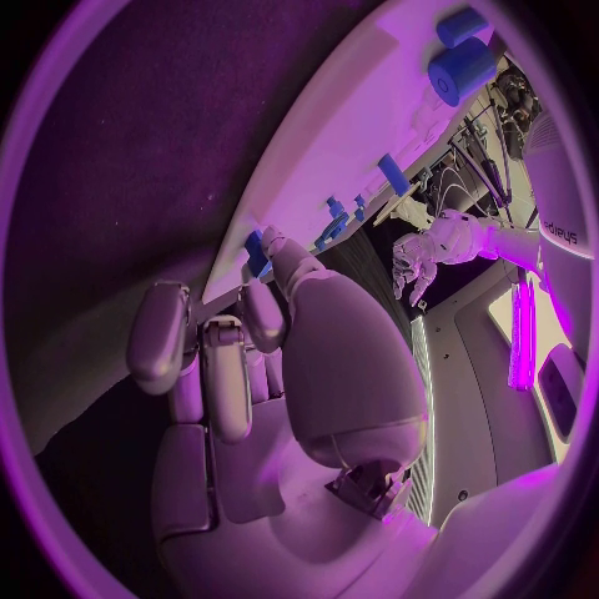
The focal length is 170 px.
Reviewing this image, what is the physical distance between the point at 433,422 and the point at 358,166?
6.710 feet

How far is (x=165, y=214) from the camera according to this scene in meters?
0.06

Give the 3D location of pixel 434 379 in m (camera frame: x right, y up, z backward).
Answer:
(1.670, -0.767, -1.513)

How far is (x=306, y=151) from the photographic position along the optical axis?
67mm

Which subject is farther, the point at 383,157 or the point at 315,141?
the point at 383,157

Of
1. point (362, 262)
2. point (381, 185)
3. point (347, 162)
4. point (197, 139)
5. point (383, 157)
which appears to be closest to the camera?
point (197, 139)

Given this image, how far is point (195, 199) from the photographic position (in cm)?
7.0

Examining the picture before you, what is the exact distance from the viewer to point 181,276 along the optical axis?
0.11 m

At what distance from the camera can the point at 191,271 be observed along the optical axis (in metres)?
0.12

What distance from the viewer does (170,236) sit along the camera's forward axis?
0.07 metres

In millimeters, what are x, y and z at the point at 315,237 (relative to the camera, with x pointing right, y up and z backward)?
(36, 87, -286)

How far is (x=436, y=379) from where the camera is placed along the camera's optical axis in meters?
1.50

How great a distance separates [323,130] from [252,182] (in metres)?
0.04

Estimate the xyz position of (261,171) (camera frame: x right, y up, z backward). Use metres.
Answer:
(-0.018, 0.055, -0.079)

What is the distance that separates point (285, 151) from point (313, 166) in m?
0.02

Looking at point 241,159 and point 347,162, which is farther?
point 347,162

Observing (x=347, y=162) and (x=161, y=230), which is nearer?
(x=161, y=230)

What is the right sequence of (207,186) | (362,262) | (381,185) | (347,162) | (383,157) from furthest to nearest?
(362,262)
(381,185)
(383,157)
(347,162)
(207,186)

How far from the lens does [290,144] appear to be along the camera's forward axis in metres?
0.07

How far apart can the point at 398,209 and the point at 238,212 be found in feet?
6.22

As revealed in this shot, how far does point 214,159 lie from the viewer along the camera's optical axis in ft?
0.20

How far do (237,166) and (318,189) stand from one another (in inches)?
2.35

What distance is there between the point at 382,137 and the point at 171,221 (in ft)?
0.49
